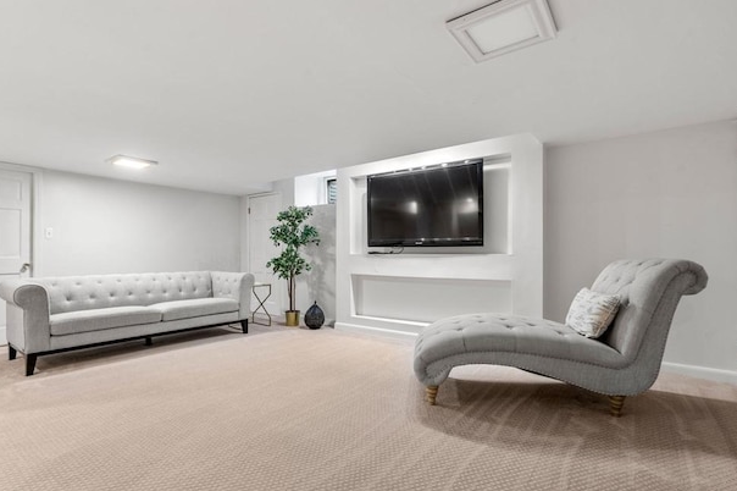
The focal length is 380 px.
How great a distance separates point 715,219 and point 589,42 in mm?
2162

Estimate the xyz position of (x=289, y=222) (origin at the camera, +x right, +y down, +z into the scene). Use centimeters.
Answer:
(-113, -32, 537)

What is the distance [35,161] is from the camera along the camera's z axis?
4308 millimetres

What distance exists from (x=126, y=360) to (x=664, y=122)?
16.9 ft

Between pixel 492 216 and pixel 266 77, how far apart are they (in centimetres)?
267

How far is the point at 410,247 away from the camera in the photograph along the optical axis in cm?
452

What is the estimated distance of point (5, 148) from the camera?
3.76 meters

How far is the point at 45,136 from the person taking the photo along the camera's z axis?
11.2 feet

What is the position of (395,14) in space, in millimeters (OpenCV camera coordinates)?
(126, -1061, 1730)

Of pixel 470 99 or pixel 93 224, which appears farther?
pixel 93 224

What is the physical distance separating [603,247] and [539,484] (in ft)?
8.45

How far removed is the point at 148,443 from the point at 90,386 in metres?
1.29

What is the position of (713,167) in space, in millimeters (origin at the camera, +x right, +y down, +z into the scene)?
(2794, -628, 3073)

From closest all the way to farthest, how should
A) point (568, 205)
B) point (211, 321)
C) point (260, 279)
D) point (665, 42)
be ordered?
point (665, 42), point (568, 205), point (211, 321), point (260, 279)

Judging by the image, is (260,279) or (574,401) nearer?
(574,401)

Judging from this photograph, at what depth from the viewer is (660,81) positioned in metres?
2.38

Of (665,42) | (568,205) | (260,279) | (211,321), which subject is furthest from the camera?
(260,279)

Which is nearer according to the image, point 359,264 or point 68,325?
point 68,325

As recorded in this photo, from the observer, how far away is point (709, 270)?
121 inches

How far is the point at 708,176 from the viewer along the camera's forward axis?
3.09m

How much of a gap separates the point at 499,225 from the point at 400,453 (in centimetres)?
276

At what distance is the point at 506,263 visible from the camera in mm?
3779

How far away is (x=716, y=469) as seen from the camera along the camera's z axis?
1.72 m
